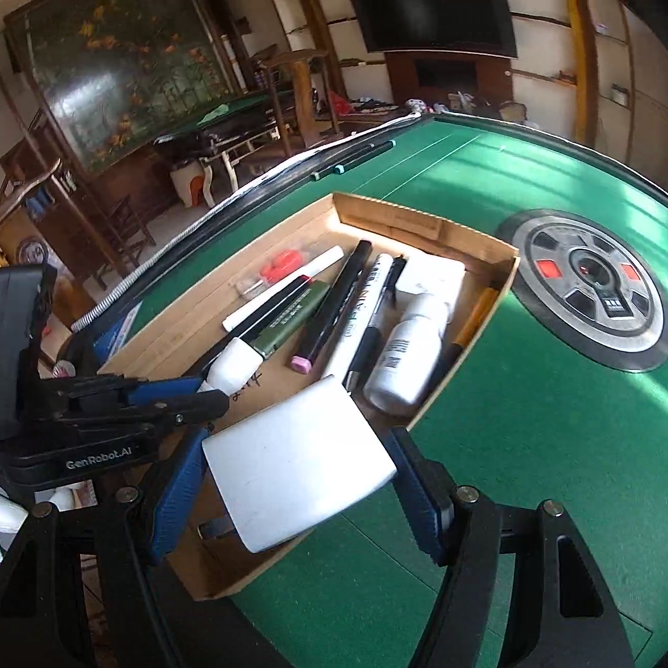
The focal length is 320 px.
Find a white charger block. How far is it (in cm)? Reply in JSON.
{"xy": [305, 458], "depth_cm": 9.8}
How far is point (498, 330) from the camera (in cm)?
20.1
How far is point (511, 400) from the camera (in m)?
0.169
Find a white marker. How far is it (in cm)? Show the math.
Pixel: (328, 258)
Endpoints: (222, 327), (341, 249)
Apparent size = √((341 - 222)² + (327 - 249)²) = 142 px
Actual size ≈ 12.7 cm
Distance from the camera = focal length · actual size / apparent size = 320 · 12.7 / 142 = 28.6 cm
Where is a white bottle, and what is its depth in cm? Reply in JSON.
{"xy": [396, 384], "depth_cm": 16.2}
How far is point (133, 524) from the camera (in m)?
0.065
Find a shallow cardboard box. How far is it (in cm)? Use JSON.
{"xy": [214, 569], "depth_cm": 14.4}
